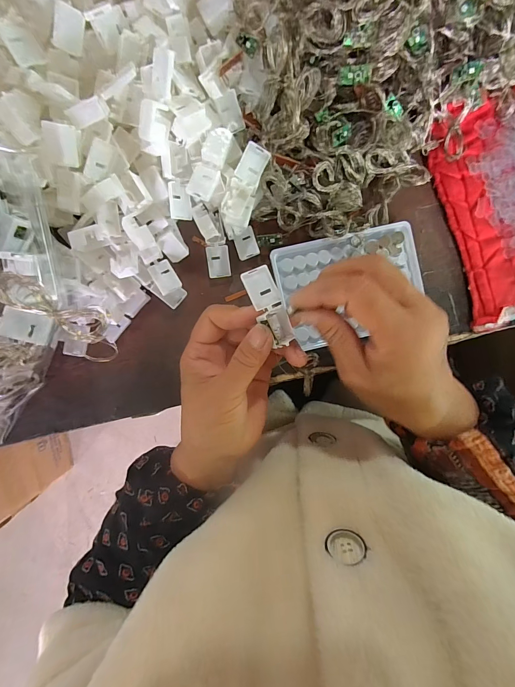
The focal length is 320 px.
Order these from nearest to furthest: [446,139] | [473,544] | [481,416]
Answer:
[473,544] < [481,416] < [446,139]

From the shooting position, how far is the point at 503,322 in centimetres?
30.9

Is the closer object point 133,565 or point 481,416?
point 481,416

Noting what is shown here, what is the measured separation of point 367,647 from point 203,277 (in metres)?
0.267

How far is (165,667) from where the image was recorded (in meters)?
0.156

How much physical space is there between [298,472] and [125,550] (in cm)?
15.1

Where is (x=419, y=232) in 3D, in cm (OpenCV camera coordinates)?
(15.4, -10.5, 30.7)

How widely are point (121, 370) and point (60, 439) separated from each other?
2.770 feet

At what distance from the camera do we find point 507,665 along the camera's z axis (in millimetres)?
133

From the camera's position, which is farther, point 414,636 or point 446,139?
point 446,139

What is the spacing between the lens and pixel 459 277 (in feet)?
1.016

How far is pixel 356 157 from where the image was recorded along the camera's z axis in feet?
0.869

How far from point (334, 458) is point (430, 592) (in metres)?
0.104

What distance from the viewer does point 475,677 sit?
5.32 inches

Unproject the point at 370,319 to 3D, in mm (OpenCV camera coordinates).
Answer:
(62, -13, 179)

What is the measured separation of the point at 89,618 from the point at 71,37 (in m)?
0.414

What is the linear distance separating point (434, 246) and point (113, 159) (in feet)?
0.947

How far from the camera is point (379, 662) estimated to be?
0.141m

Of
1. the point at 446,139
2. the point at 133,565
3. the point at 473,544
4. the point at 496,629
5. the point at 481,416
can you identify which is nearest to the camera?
the point at 496,629

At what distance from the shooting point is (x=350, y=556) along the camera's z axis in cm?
19.5

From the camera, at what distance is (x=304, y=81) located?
24.1cm

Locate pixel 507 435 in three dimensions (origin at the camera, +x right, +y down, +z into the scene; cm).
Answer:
(16.6, 6.1, 21.5)

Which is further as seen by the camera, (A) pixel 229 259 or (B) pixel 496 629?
(A) pixel 229 259
